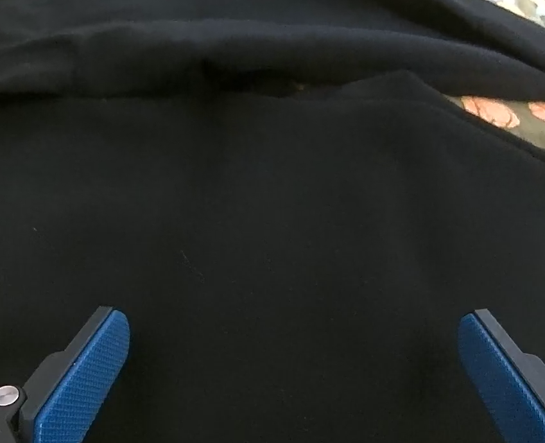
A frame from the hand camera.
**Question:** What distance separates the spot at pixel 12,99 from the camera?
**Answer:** 6.4 inches

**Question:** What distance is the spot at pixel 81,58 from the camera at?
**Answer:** 6.6 inches

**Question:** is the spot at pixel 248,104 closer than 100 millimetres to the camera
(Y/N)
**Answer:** N

